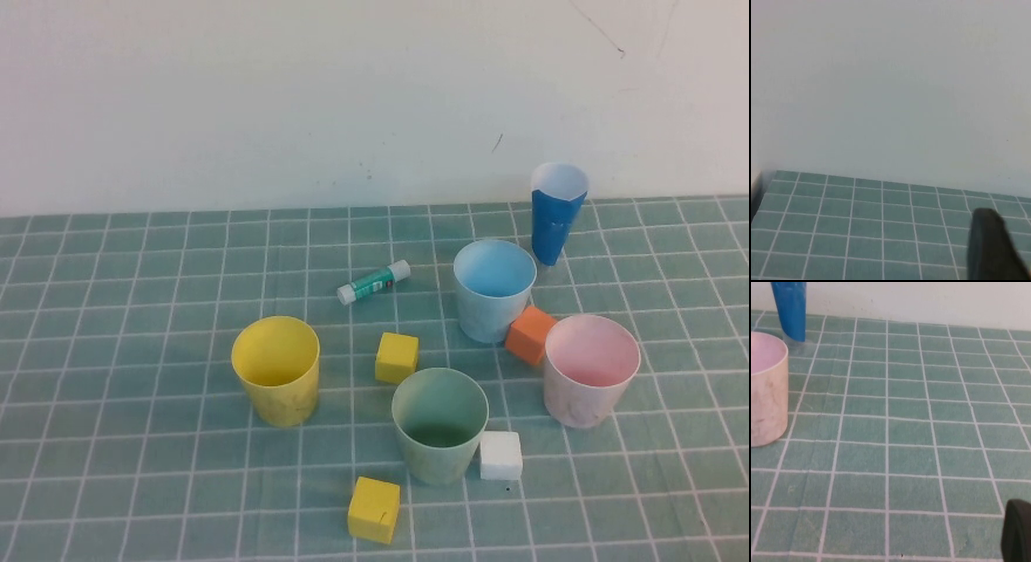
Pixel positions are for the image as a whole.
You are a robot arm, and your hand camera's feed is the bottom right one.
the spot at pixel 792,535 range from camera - 253 millimeters.
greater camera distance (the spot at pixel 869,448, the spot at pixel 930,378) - The spot at pixel 930,378.
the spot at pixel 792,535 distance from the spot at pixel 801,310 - 268 millimeters.
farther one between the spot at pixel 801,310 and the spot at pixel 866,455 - The spot at pixel 801,310.
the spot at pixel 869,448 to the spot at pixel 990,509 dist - 118 millimeters.
